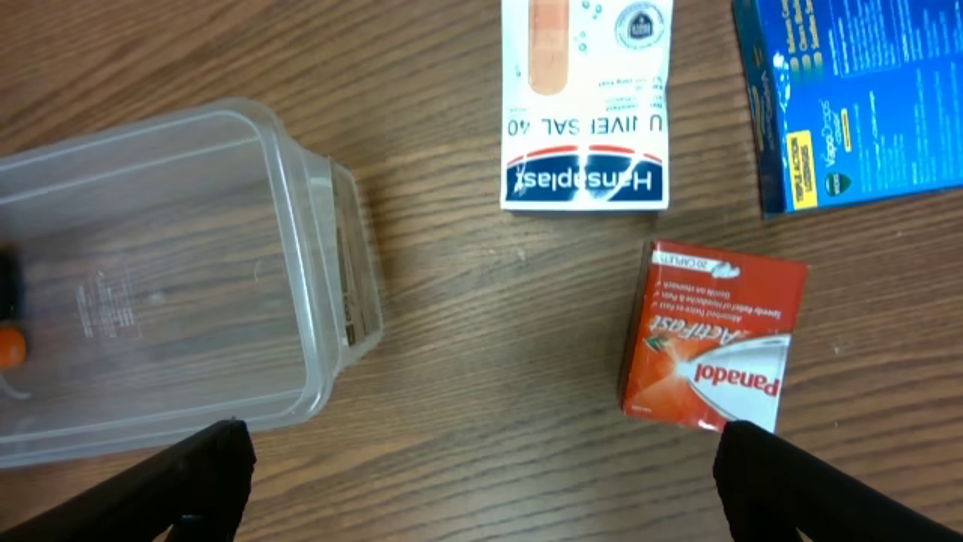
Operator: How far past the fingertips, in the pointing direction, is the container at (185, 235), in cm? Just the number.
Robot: 21.9
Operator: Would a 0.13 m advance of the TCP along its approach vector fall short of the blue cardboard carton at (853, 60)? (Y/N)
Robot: Y
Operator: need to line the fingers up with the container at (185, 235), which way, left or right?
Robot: left
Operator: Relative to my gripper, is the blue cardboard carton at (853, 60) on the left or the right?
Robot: right
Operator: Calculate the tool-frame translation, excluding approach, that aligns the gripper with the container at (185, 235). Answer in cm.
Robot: left by 18.8 and down by 3.9
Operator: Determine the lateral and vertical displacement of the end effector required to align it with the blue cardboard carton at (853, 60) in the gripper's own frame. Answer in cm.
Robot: right by 16.6 and up by 6.6
